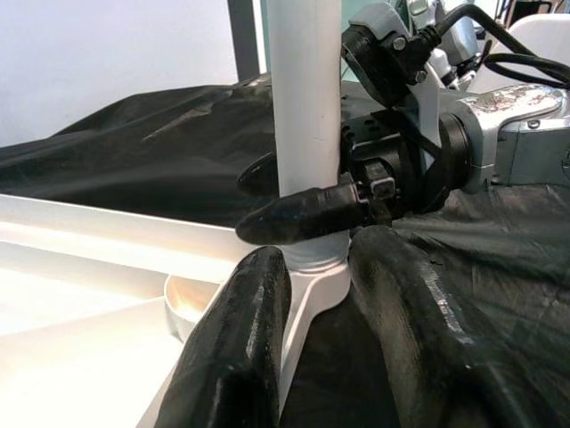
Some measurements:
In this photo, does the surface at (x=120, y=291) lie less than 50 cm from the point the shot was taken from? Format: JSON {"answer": true}
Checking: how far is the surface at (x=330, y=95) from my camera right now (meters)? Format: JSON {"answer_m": 0.181}
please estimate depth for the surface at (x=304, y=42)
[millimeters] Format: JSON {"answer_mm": 165}
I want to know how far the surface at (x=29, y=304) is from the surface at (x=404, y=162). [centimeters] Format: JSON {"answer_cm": 25.8}
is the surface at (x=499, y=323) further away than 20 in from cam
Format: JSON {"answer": false}
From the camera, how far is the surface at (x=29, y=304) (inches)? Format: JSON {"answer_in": 9.5}
